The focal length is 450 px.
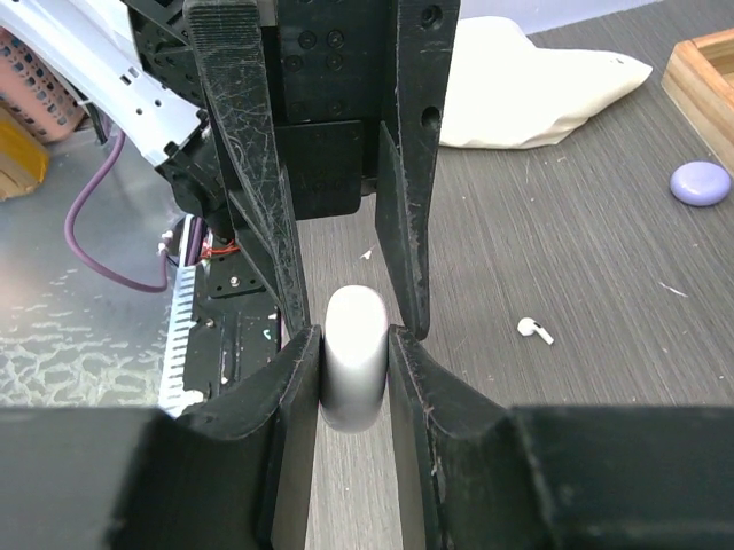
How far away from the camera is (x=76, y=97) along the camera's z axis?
700mm

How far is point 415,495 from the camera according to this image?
70 mm

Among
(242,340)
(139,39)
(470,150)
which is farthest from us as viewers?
(470,150)

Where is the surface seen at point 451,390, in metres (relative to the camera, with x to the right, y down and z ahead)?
(0.018, 0.022, 0.089)

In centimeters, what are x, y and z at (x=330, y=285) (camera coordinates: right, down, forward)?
(-3.2, 0.6, 48.5)

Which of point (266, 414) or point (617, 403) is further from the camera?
point (617, 403)

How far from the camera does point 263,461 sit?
62 mm

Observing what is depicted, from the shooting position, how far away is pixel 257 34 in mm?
139

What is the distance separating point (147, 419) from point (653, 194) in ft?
1.758

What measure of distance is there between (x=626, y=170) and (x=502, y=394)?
286 millimetres

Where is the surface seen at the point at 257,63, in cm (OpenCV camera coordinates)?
(-3.3, -6.9, 14.2)

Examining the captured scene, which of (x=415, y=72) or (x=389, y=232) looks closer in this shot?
(x=415, y=72)

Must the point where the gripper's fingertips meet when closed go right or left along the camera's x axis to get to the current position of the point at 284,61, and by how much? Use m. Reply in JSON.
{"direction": "left", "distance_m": 0.025}

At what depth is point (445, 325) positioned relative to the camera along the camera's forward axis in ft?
1.422

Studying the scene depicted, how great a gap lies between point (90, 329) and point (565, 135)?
59.6 centimetres

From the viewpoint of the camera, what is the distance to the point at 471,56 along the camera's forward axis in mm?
506

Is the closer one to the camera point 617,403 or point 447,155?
point 617,403

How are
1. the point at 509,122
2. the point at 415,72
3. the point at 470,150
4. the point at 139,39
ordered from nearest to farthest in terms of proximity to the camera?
the point at 415,72
the point at 139,39
the point at 509,122
the point at 470,150

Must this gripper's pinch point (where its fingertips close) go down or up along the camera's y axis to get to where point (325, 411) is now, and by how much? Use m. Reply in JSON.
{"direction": "down", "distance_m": 0.023}

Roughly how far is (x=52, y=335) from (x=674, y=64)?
0.780 metres

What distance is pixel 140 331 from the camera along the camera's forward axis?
0.505 meters

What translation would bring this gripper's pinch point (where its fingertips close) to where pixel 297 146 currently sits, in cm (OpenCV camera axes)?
(-2.4, -7.3, 3.5)

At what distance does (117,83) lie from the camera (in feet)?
1.238

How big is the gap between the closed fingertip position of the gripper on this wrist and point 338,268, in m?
0.347

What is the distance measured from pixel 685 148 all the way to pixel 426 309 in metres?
0.475

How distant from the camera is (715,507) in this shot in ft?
0.096

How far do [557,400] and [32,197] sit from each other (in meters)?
0.767
